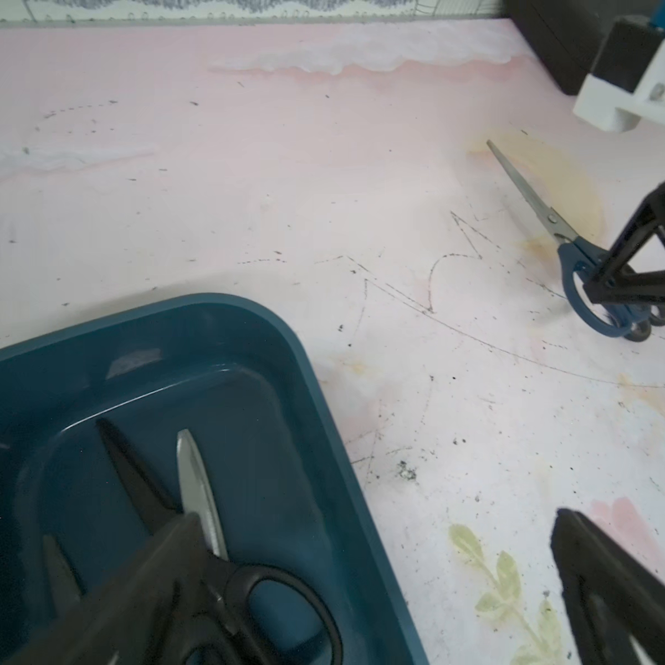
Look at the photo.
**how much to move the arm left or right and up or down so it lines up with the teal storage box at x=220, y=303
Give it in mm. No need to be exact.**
80 to the left and 12 up

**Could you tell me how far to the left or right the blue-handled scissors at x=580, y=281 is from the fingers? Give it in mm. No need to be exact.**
152 to the right

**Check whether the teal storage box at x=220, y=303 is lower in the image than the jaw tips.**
no

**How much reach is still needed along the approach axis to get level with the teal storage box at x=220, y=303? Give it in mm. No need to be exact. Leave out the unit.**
111

